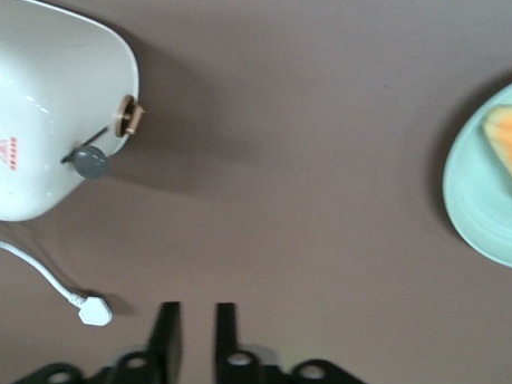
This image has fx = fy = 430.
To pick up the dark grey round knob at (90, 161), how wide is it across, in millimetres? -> About 25 millimetres
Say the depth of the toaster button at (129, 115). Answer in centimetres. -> About 38.4 centimetres
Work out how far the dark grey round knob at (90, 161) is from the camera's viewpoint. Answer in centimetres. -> About 29.5 centimetres
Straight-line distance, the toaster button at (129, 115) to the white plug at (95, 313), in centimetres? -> About 27.0 centimetres
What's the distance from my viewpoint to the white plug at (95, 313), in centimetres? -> About 51.8 centimetres
